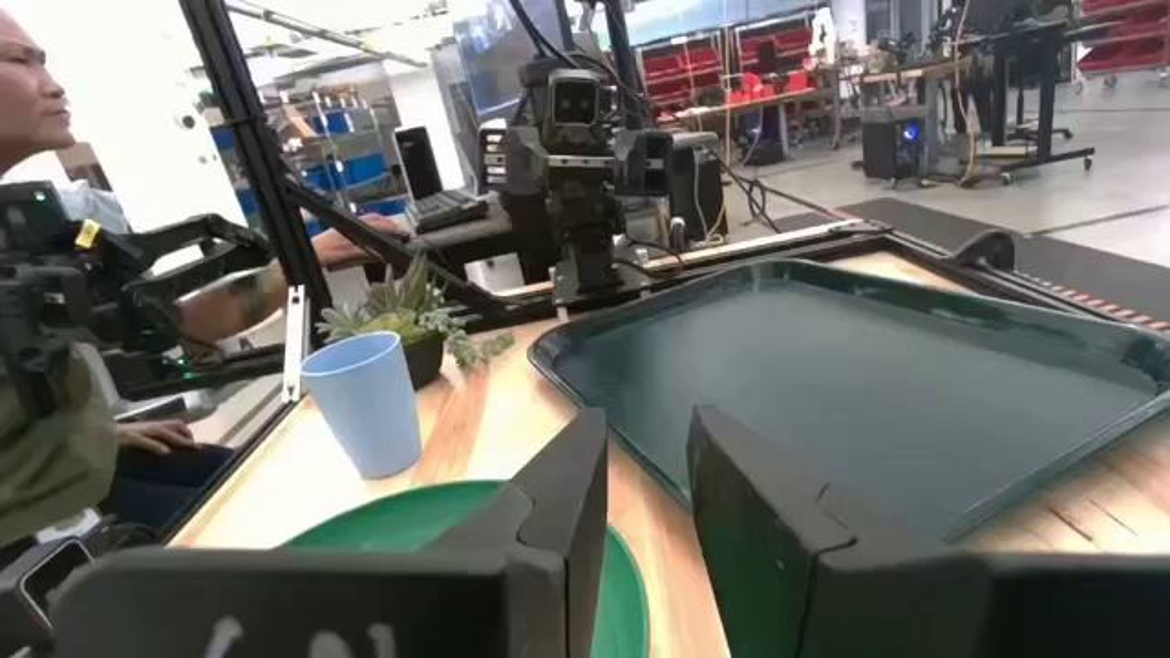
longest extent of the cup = 0.121 m
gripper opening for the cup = 0.069 m
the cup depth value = 0.436 m
